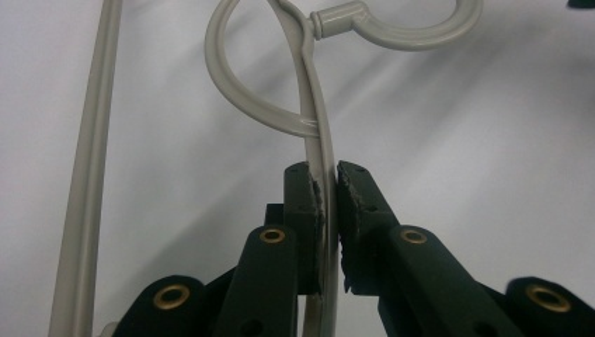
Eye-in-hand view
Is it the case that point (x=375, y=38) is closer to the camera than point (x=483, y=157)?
Yes
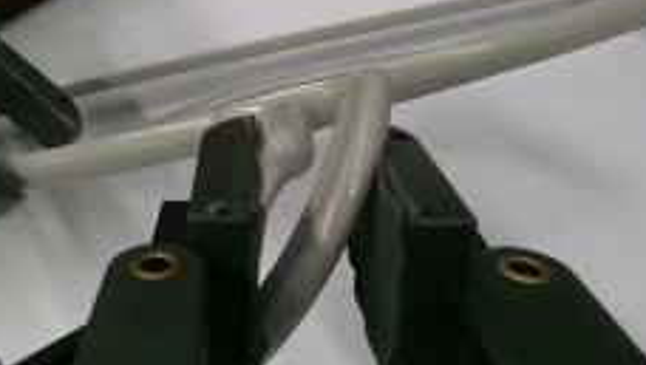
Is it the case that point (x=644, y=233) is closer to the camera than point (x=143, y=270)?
No
